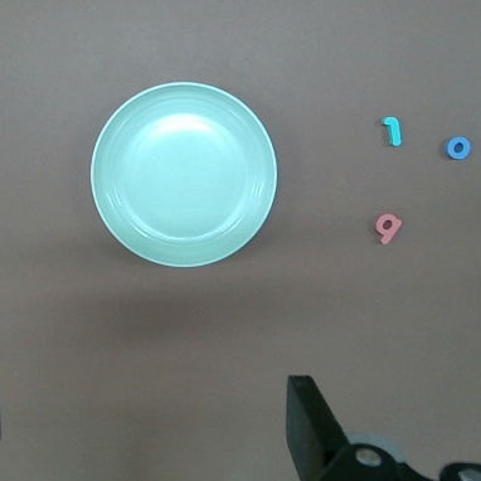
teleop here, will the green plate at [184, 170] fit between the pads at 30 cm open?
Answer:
Yes
